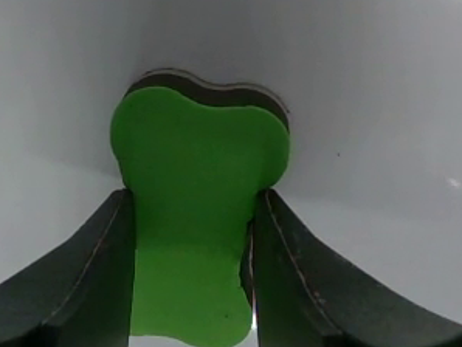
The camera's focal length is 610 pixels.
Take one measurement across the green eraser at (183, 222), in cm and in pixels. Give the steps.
Real span ≈ 6.6 cm
Edges: (161, 335), (210, 85)
Span in pixels = √((210 - 161)² + (335 - 85)²) = 255 px
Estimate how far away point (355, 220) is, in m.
0.157
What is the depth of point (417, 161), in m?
0.148
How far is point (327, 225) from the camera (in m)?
0.159
